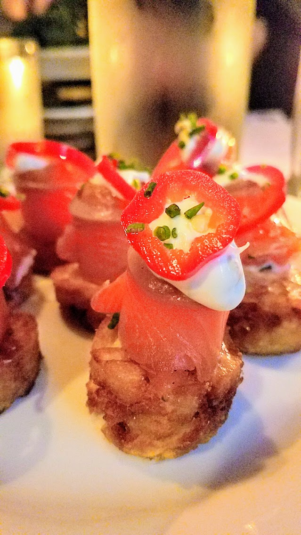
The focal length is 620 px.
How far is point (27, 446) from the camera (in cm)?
16.4
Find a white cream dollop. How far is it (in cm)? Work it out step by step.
Position in the image: (215, 271)
Endpoints: (170, 203), (231, 309)
Size in pixels = √((231 - 170)² + (309 - 203)²) = 122 px
Real size ≈ 3.0 cm
Distance = focal length × real size / size in pixels = 620 × 3.0 / 122 = 15.2 cm
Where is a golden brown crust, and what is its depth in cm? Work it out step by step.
Position in the image: (158, 401)
Endpoints: (87, 389), (227, 412)
Size in pixels = √((227 - 87)² + (412 - 389)²) = 142 px
Real size ≈ 3.7 cm
Distance = focal length × real size / size in pixels = 620 × 3.7 / 142 = 16.2 cm
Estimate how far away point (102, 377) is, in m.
0.161
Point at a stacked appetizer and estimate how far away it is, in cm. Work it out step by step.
Position in the image: (171, 320)
Endpoints: (149, 457), (190, 170)
Size in pixels = √((190 - 149)² + (457 - 170)²) = 290 px
Real size ≈ 7.4 cm
Distance = focal length × real size / size in pixels = 620 × 7.4 / 290 = 15.8 cm
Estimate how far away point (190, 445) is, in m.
0.162
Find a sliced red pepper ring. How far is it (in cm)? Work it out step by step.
Position in the image: (157, 206)
Endpoints: (133, 246), (231, 197)
Size in pixels = √((231 - 133)² + (246 - 197)²) = 110 px
Real size ≈ 2.7 cm
Distance = focal length × real size / size in pixels = 620 × 2.7 / 110 = 15.2 cm
